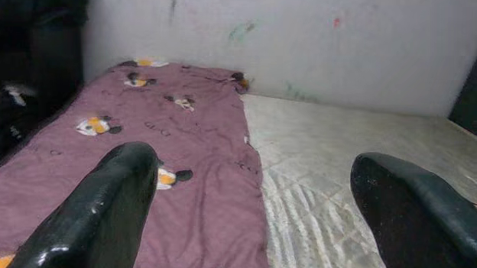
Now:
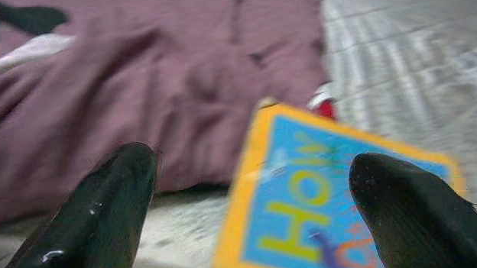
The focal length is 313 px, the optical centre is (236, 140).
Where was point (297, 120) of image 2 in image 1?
out of view
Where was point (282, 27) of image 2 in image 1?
[236, 230]
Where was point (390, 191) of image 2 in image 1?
on the gripper
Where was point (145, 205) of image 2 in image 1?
on the gripper
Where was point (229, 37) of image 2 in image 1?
[199, 255]
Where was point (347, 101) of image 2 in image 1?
out of view
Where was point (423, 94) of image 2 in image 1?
out of view
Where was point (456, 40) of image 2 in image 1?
hidden
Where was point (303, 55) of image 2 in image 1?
[253, 264]
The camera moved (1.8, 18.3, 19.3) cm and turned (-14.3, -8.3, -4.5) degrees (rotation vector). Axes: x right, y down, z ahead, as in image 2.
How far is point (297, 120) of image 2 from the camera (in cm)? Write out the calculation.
Match in image 1: out of view, so can't triangulate
Estimated depth ≈ 27.7 cm
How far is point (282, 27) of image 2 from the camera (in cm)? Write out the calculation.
Match in image 1: (236, 230)
Lens distortion: small
Corrected for the turn = (236, 230) rotated by (14.3, 8.3, 4.5) degrees = (277, 151)
Shift in y = 151 - 27 = 124 px
Pixels from centre = 151 - 140 = 11 px
Depth = (focal length * move down - pixels from centre * move ahead) / shift = (313 * 18.3 - 11 * 19.3) / 124 = (5727.9 - 212.3) / 124 = 5515.6 / 124 = 44.5 cm
